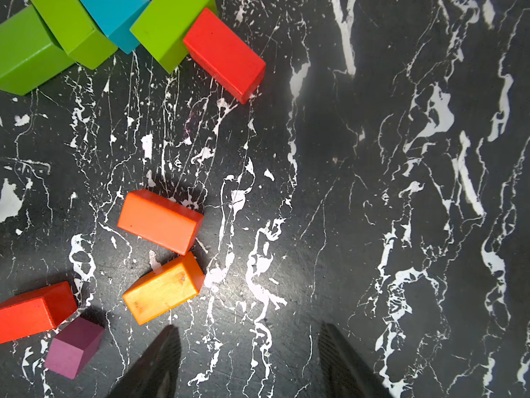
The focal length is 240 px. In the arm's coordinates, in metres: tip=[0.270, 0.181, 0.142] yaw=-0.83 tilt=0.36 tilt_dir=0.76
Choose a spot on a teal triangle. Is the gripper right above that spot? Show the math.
Teal triangle: pixel (112, 8)
Spot straight below the gripper: (255, 242)
Error right in the image ≈ -0.104 m
Error up in the image ≈ 0.169 m
Image right, in the arm's axes = (cos(yaw), sin(yaw)) = (cos(-0.83), sin(-0.83)) = (0.675, -0.738)
Image up, in the arm's axes = (-sin(yaw), cos(yaw)) = (0.738, 0.675)
Move = error right × image right + error up × image up = -0.104 × (0.675, -0.738) + 0.169 × (0.738, 0.675) = (0.055, 0.191) m
Target = tip + move = (0.270, 0.181) + (0.055, 0.191) = (0.325, 0.372) m
Length of the move = √(0.055² + 0.191²) = 0.199 m
Lined up (within 0.02 m)? 0.199 ≥ 0.02, so no
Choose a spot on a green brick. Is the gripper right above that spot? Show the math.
Green brick: pixel (19, 56)
Spot straight below the gripper: (255, 242)
Error right in the image ≈ -0.175 m
Error up in the image ≈ 0.139 m
Image right, in the arm's axes = (cos(yaw), sin(yaw)) = (cos(-0.83), sin(-0.83)) = (0.675, -0.738)
Image up, in the arm's axes = (-sin(yaw), cos(yaw)) = (0.738, 0.675)
Move = error right × image right + error up × image up = -0.175 × (0.675, -0.738) + 0.139 × (0.738, 0.675) = (-0.016, 0.223) m
Target = tip + move = (0.270, 0.181) + (-0.016, 0.223) = (0.254, 0.404) m
Length of the move = √((-0.016)² + 0.223²) = 0.224 m
Lined up (within 0.02 m)? 0.224 ≥ 0.02, so no
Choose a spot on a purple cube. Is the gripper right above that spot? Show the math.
Purple cube: pixel (74, 347)
Spot straight below the gripper: (255, 242)
Error right in the image ≈ -0.157 m
Error up in the image ≈ -0.080 m
Image right, in the arm's axes = (cos(yaw), sin(yaw)) = (cos(-0.83), sin(-0.83)) = (0.675, -0.738)
Image up, in the arm's axes = (-sin(yaw), cos(yaw)) = (0.738, 0.675)
Move = error right × image right + error up × image up = -0.157 × (0.675, -0.738) + (-0.080) × (0.738, 0.675) = (-0.165, 0.062) m
Target = tip + move = (0.270, 0.181) + (-0.165, 0.062) = (0.105, 0.243) m
Length of the move = √((-0.165)² + 0.062²) = 0.176 m
Lined up (within 0.02 m)? 0.176 ≥ 0.02, so no
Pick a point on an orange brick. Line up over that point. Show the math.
Orange brick: pixel (171, 284)
Spot straight below the gripper: (255, 242)
Error right in the image ≈ -0.069 m
Error up in the image ≈ -0.025 m
Image right, in the arm's axes = (cos(yaw), sin(yaw)) = (cos(-0.83), sin(-0.83)) = (0.675, -0.738)
Image up, in the arm's axes = (-sin(yaw), cos(yaw)) = (0.738, 0.675)
Move = error right × image right + error up × image up = -0.069 × (0.675, -0.738) + (-0.025) × (0.738, 0.675) = (-0.065, 0.034) m
Target = tip + move = (0.270, 0.181) + (-0.065, 0.034) = (0.205, 0.215) m
Length of the move = √((-0.065)² + 0.034²) = 0.073 m
Already lined up (within 0.02 m)? 0.073 ≥ 0.02, so no
